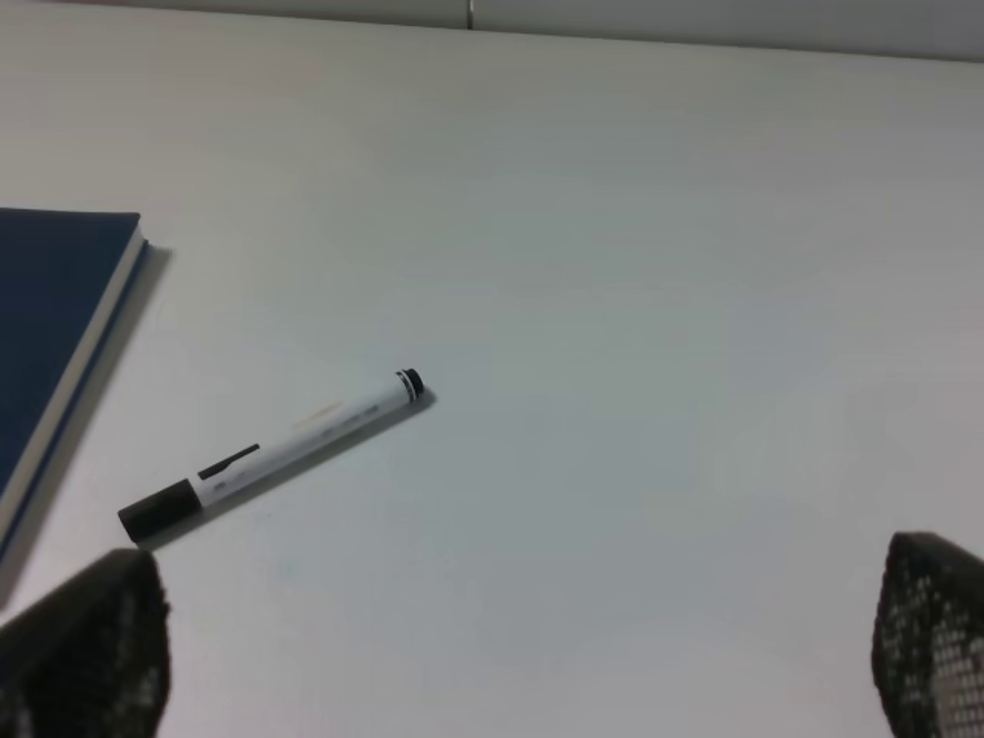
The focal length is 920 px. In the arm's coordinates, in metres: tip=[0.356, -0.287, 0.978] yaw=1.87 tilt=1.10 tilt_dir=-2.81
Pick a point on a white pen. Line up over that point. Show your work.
White pen: at (186, 498)
Where the gripper would land: below the image
Gap right in the image ≈ -0.150 m
Gap up in the image ≈ 0.166 m
Image right, in the arm's axes = (cos(yaw), sin(yaw)) = (cos(1.87), sin(1.87)) = (-0.295, 0.956)
Image up, in the arm's axes = (-sin(yaw), cos(yaw)) = (-0.956, -0.295)
Move = gap right × image right + gap up × image up = -0.150 × (-0.295, 0.956) + 0.166 × (-0.956, -0.295) = (-0.114, -0.192) m
New position = tip + move = (0.356, -0.287) + (-0.114, -0.192) = (0.242, -0.479) m
Distance to move = √((-0.114)² + (-0.192)²) = 0.223 m
Lined up before moving (within 0.02 m)? 0.223 ≥ 0.02, so no
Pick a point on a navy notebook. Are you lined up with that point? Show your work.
Navy notebook: at (66, 262)
Where the gripper would land: below the image
Gap right in the image ≈ -0.233 m
Gap up in the image ≈ 0.299 m
Image right, in the arm's axes = (cos(yaw), sin(yaw)) = (cos(1.87), sin(1.87)) = (-0.295, 0.956)
Image up, in the arm's axes = (-sin(yaw), cos(yaw)) = (-0.956, -0.295)
Move = gap right × image right + gap up × image up = -0.233 × (-0.295, 0.956) + 0.299 × (-0.956, -0.295) = (-0.217, -0.311) m
New position = tip + move = (0.356, -0.287) + (-0.217, -0.311) = (0.139, -0.598) m
Distance to move = √((-0.217)² + (-0.311)²) = 0.379 m
Lined up (within 0.02 m)? 0.379 ≥ 0.02, so no
